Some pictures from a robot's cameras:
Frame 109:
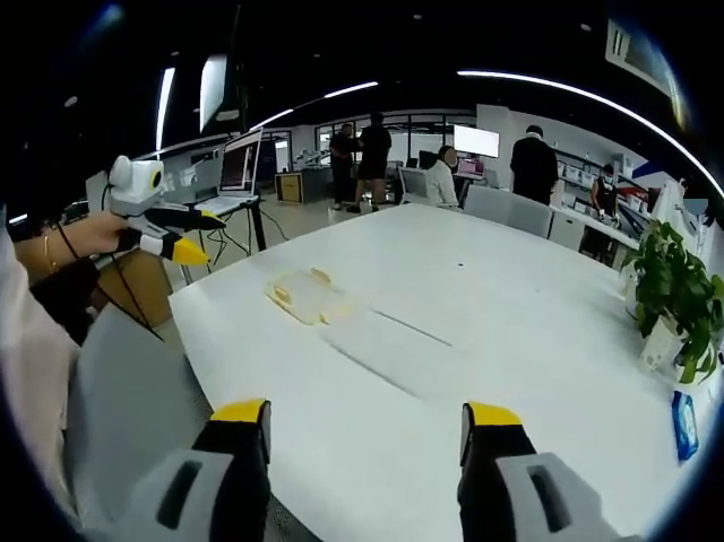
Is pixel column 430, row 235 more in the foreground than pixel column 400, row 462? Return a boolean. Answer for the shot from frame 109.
False
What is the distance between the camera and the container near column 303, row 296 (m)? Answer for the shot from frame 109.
0.456
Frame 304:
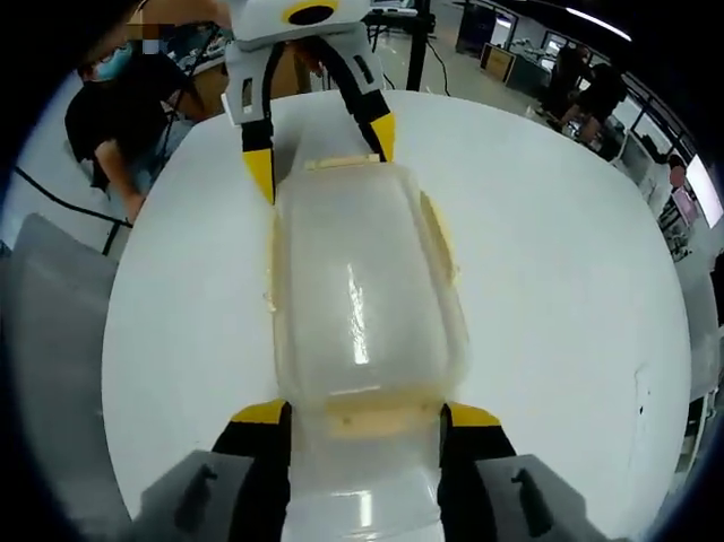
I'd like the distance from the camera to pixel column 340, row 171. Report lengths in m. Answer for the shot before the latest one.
3.628
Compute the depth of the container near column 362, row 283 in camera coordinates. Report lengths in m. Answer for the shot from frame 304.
0.145
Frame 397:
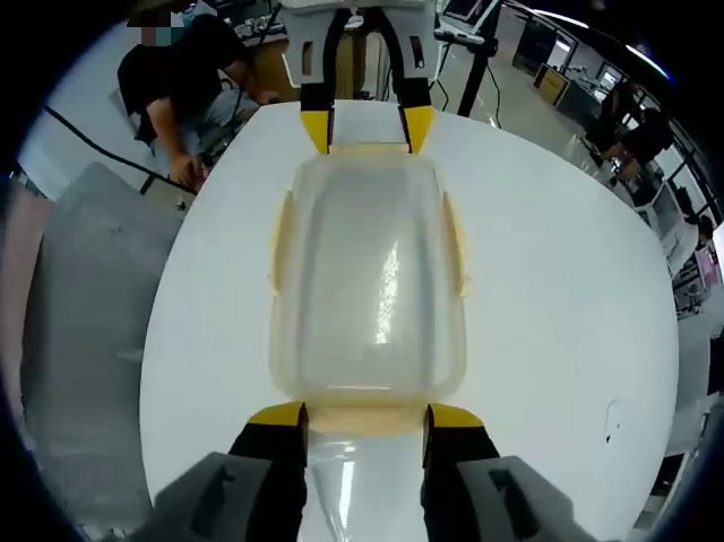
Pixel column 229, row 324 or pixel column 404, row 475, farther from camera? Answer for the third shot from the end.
pixel column 229, row 324
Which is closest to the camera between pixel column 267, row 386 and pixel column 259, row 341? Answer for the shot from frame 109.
pixel column 267, row 386
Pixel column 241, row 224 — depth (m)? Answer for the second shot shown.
0.164
